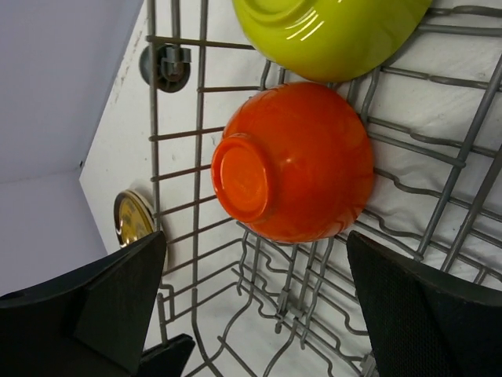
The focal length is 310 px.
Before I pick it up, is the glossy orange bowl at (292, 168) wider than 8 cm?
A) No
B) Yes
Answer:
B
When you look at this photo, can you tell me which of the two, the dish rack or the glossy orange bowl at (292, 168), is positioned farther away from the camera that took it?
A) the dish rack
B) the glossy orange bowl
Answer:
A
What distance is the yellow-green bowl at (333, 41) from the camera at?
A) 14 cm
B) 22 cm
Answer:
A
